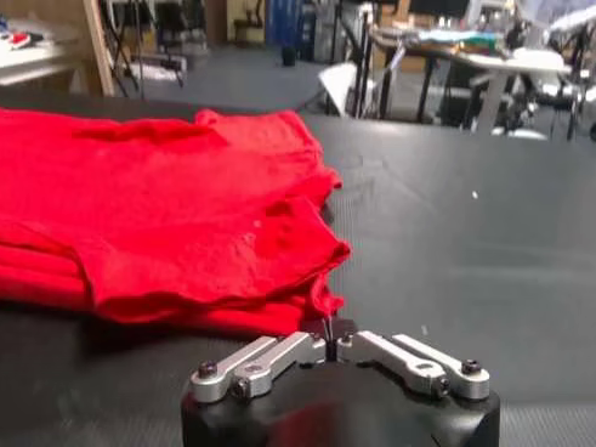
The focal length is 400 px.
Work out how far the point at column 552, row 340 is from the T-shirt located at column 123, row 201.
They're about 31.8 centimeters apart.

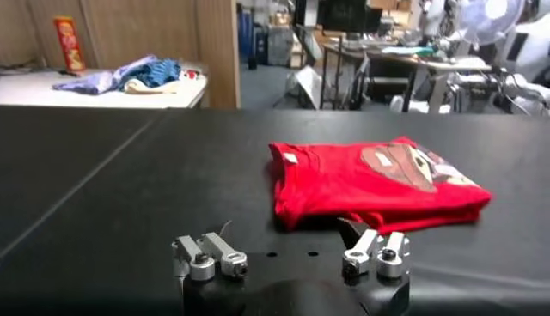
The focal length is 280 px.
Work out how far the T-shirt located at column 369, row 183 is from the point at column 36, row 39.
They're about 190.2 centimeters apart.

